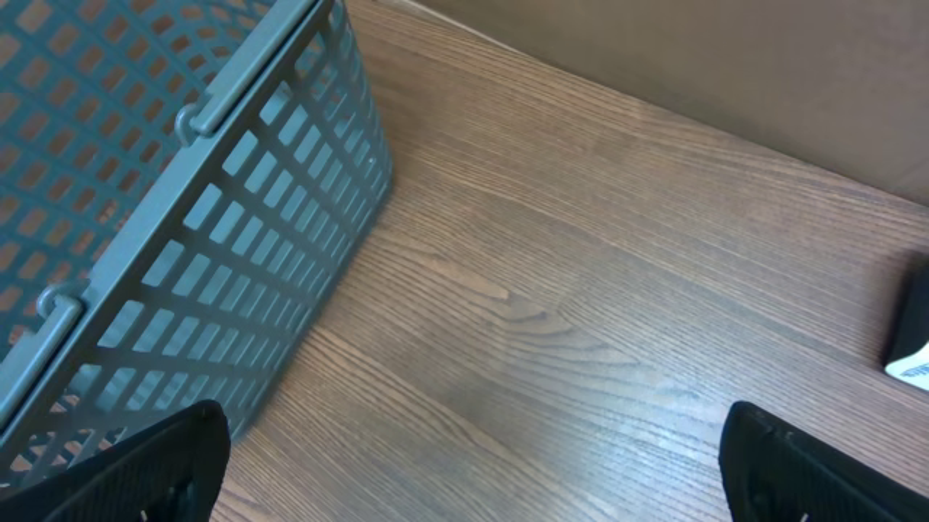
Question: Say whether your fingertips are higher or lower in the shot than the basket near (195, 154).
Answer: The fingertips are lower in the shot.

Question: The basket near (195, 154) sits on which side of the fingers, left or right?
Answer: Left for the basket near (195, 154).

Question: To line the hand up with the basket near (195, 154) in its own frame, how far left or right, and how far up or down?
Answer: The gripper should go 127 mm left and 21 mm up.

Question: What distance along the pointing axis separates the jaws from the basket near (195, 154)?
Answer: Approximately 149 mm.

